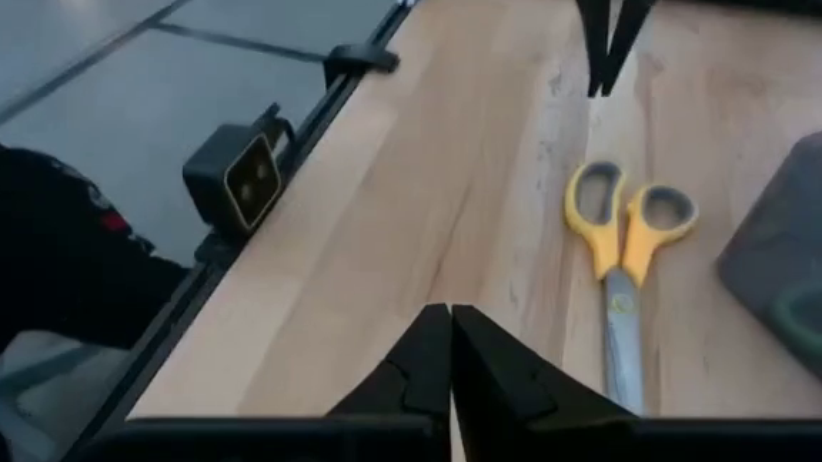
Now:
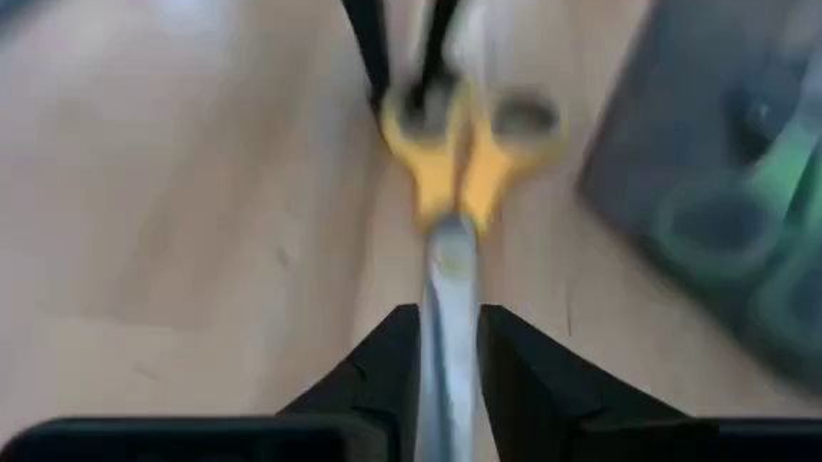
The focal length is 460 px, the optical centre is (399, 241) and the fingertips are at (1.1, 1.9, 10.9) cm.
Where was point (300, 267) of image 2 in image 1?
[525, 308]
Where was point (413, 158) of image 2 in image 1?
[586, 231]
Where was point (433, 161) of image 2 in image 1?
[602, 233]
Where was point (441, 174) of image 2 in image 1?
[610, 243]
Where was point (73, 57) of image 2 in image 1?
[361, 139]
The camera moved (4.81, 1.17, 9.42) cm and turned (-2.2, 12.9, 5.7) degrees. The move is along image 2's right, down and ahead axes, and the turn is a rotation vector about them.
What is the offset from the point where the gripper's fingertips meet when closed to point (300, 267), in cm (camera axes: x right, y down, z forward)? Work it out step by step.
Same point in image 1: (525, 308)
Lens distortion: small
Corrected for the turn = (525, 308) rotated by (2.2, -12.9, -5.7) degrees = (423, 281)
Parallax in x = 423 - 300 = 123 px
Pixels from centre = 423 - 399 = 24 px
Depth = (focal length × move right - pixels from centre × move ahead) / parallax = (460 × 4.81 - 24 × 9.42) / 123 = (2212.6 - 226.08) / 123 = 1986.52 / 123 = 16.2 cm
Right of the camera = (x - centre x) × depth / focal length = (300 - 399) × 16.2 / 460 = -3.5 cm
Down from the camera = (y - centre y) × depth / focal length = (267 - 241) × 16.2 / 460 = 0.9 cm
From the fingertips = (right, down, depth) - fingertips = (-3.5, 0.9, 16.2) - (1.1, 1.9, 10.9) = (-4.6, -1.0, 5.3) cm
If I closed now, would that point be between the fingertips? no
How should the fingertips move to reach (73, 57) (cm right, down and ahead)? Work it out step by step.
Same point in image 1: (361, 139)
Lens distortion: small
Corrected for the turn = (361, 139) rotated by (2.2, -12.9, -5.7) degrees = (240, 125)
Parallax in x = 240 - 73 = 167 px
Pixels from centre = 240 - 399 = -159 px
Depth = (focal length × move right - pixels from centre × move ahead) / parallax = (460 × 4.81 - (-159) × 9.42) / 167 = (2212.6 - (-1497.78)) / 167 = 3710.38 / 167 = 22.2 cm
Right of the camera ≈ -15.9 cm
Down from the camera ≈ -9.0 cm
From the fingertips = (right, down, depth) - fingertips = (-15.9, -9.0, 22.2) - (1.1, 1.9, 10.9) = (-17.0, -10.9, 11.3) cm
If I closed now, would that point be between the fingertips? no
